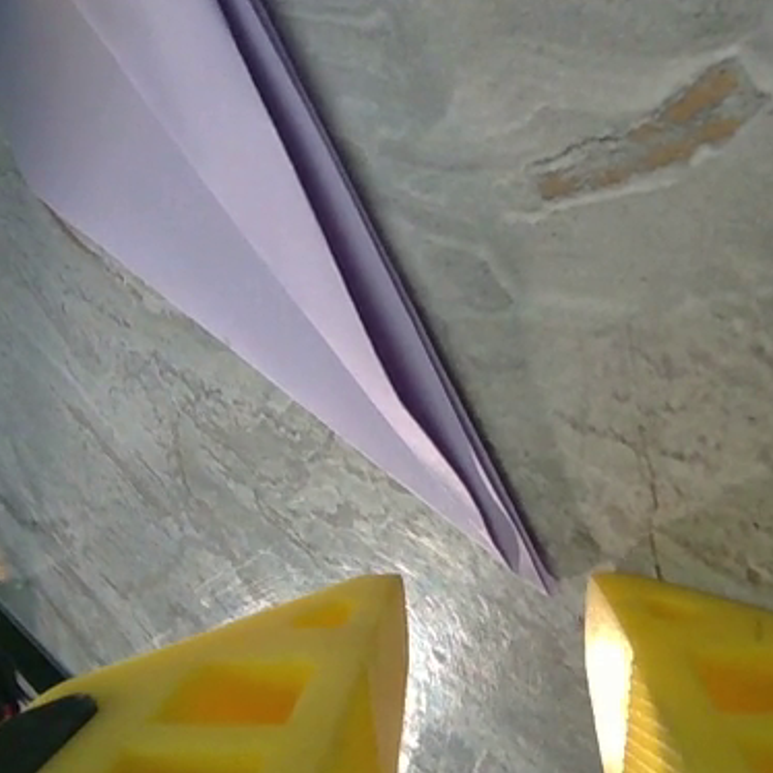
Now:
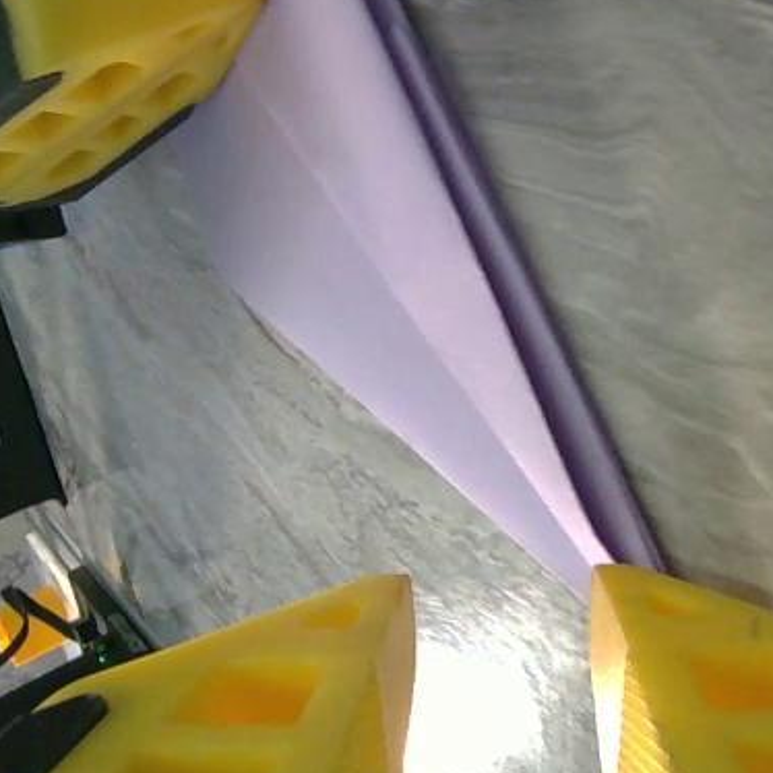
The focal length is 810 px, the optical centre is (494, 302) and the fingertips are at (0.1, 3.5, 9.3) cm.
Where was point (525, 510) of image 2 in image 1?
[334, 390]
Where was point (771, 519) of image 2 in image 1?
[519, 328]
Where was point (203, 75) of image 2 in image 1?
out of view
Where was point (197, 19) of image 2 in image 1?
out of view
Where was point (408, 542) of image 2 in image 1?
[217, 435]
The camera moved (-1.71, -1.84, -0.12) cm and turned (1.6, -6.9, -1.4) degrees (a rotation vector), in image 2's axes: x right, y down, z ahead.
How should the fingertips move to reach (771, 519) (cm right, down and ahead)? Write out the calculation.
Same point in image 1: (519, 328)
Lens distortion: small
Corrected for the turn = (519, 328) rotated by (-1.6, 6.9, 1.4) degrees = (617, 353)
Disparity in y = 353 - 519 = -166 px
Pixels from centre = 353 - 302 = 51 px
Depth = (focal length · move down - pixels from centre · move ahead) / disparity = (810 · (-1.84) - 51 · (-0.12)) / (-166) = (-1490.4 - (-6.12)) / (-166) = -1484.28 / (-166) = 8.9 cm
Right of the camera = (x - centre x) · depth / focal length = (771 - 494) · 8.9 / 810 = 3.0 cm
Down from the camera = (y - centre y) · depth / focal length = (519 - 302) · 8.9 / 810 = 2.4 cm
Offset = (right, down, depth) - fingertips = (3.0, 2.4, 8.9) - (0.1, 3.5, 9.3) = (2.9, -1.1, -0.4) cm
Between the fingers? maybe
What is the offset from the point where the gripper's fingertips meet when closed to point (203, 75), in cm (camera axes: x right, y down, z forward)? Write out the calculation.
Same point in image 1: out of view, so can't triangulate
Estimated depth ≈ 14.5 cm
Right of the camera = (x - centre x) · depth / focal length = (203 - 494) · 14.5 / 810 = -5.2 cm
Down from the camera = (y - centre y) · depth / focal length = (75 - 302) · 14.5 / 810 = -4.1 cm
Offset = (right, down, depth) - fingertips = (-5.2, -4.1, 14.5) - (0.1, 3.5, 9.3) = (-5.3, -7.6, 5.2) cm
Between the fingers? no
